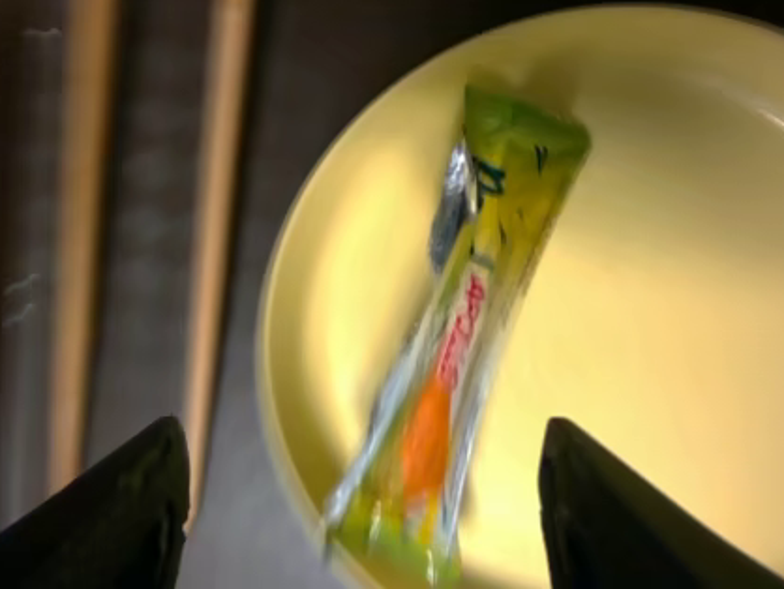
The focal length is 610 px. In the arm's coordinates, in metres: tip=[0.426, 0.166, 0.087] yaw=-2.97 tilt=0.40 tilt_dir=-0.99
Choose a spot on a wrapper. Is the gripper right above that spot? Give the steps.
Wrapper: at (518, 158)
Where the gripper would land: (402, 355)
Offset right in the image ≈ 0.030 m
Offset up in the image ≈ 0.055 m
Image right, in the arm's axes = (cos(yaw), sin(yaw)) = (cos(-2.97), sin(-2.97)) = (-0.985, -0.171)
Image up, in the arm's axes = (-sin(yaw), cos(yaw)) = (0.171, -0.985)
Move = offset right · image right + offset up · image up = 0.030 · (-0.985, -0.171) + 0.055 · (0.171, -0.985) = (-0.020, -0.059) m
Target = tip + move = (0.426, 0.166) + (-0.020, -0.059) = (0.406, 0.107) m
Length of the move = √((-0.020)² + (-0.059)²) = 0.062 m
Lined up (within 0.02 m)? 0.062 ≥ 0.02, so no
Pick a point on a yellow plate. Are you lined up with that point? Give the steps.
Yellow plate: at (739, 334)
Where the gripper would land: (402, 355)
Offset right in the image ≈ 0.092 m
Offset up in the image ≈ 0.007 m
Image right, in the arm's axes = (cos(yaw), sin(yaw)) = (cos(-2.97), sin(-2.97)) = (-0.985, -0.171)
Image up, in the arm's axes = (-sin(yaw), cos(yaw)) = (0.171, -0.985)
Move = offset right · image right + offset up · image up = 0.092 · (-0.985, -0.171) + 0.007 · (0.171, -0.985) = (-0.089, -0.023) m
Target = tip + move = (0.426, 0.166) + (-0.089, -0.023) = (0.337, 0.143) m
Length of the move = √((-0.089)² + (-0.023)²) = 0.092 m
Lined up (within 0.02 m)? 0.092 ≥ 0.02, so no
